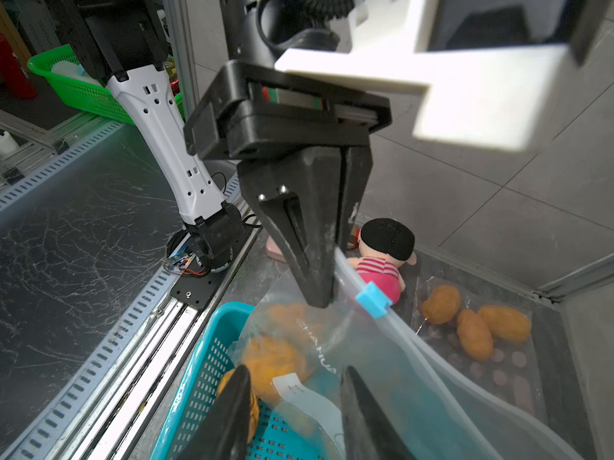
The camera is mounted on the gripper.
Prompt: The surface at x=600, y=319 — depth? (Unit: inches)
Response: About 22 inches

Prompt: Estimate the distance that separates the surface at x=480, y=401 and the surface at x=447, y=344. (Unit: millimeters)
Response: About 517 millimeters

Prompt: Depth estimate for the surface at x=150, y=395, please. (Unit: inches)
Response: About 3 inches

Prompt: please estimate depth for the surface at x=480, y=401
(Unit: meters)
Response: About 0.08 meters

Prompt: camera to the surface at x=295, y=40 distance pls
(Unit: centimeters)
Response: About 11 centimeters

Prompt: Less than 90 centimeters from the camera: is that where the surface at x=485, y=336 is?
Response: Yes

